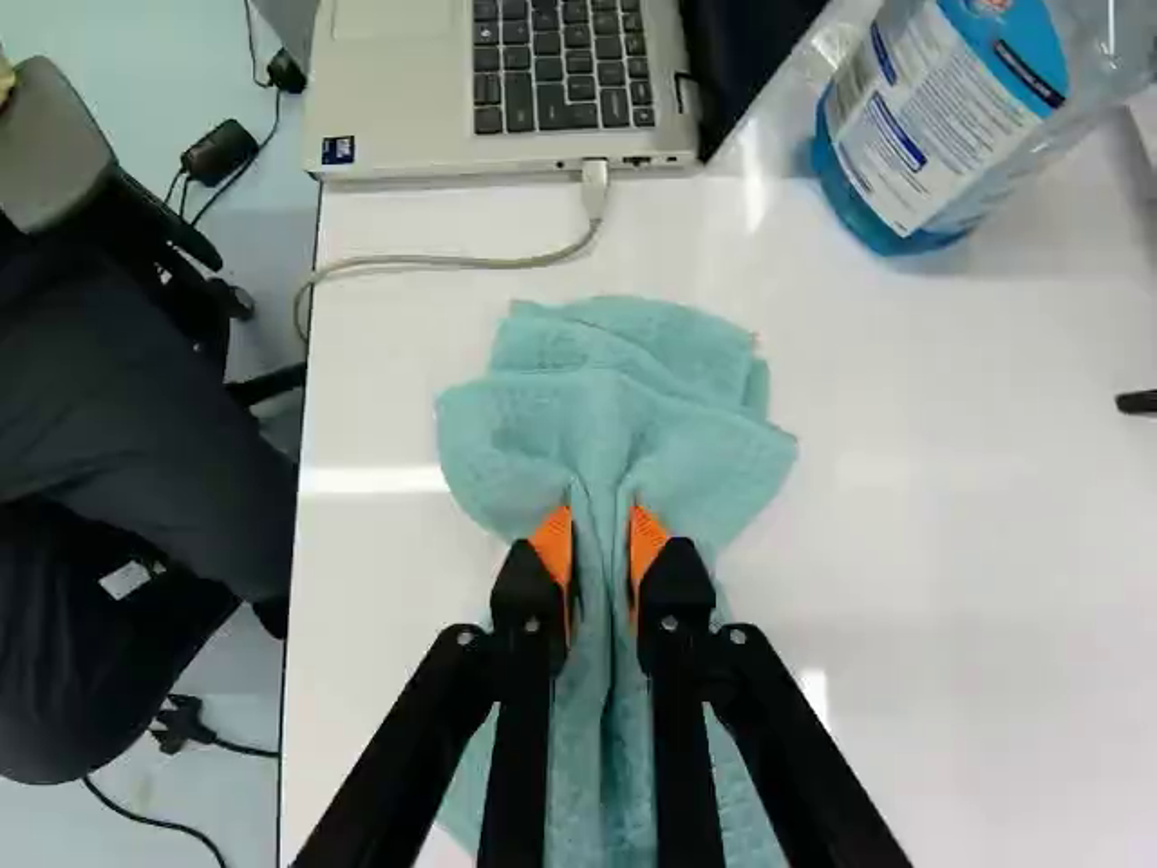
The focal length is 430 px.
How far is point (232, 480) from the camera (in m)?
0.42
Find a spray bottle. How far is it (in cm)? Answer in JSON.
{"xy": [915, 145], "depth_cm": 19.2}
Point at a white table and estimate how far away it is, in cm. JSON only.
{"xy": [975, 543], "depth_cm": 21.8}
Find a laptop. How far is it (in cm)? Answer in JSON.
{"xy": [407, 111], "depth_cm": 24.2}
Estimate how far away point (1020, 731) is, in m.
0.20
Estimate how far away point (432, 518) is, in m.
0.21
